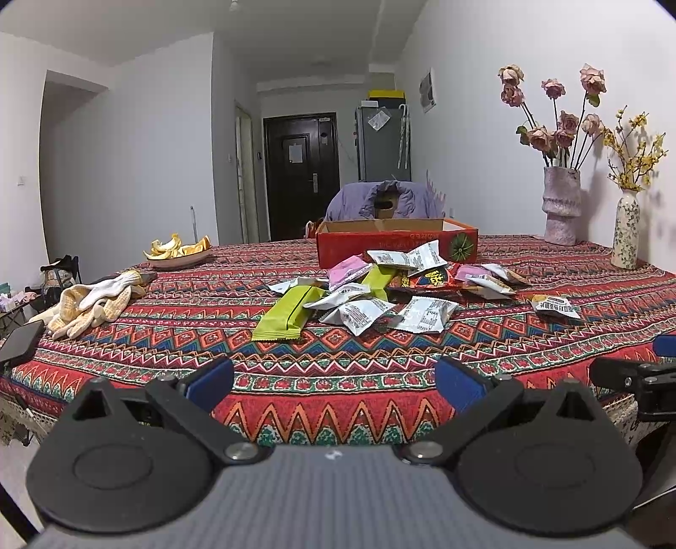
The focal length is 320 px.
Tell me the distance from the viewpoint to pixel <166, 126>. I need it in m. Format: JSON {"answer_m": 2.56}
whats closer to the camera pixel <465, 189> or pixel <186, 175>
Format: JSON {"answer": "pixel <465, 189>"}
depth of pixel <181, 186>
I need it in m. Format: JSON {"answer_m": 2.75}
